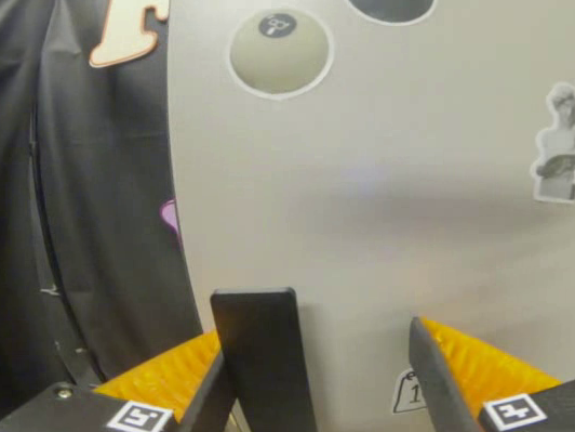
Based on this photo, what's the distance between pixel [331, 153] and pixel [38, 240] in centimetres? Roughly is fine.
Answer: 72
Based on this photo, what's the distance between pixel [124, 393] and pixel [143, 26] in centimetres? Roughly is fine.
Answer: 74
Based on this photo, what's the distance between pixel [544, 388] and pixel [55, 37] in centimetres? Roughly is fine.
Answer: 95
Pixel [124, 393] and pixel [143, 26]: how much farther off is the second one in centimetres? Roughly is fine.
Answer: 49
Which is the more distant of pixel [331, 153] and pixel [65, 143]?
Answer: pixel [65, 143]
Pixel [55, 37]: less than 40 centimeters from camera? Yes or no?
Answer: no
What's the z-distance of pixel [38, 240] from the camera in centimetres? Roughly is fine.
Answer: 60
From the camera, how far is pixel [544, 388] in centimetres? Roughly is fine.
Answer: 7
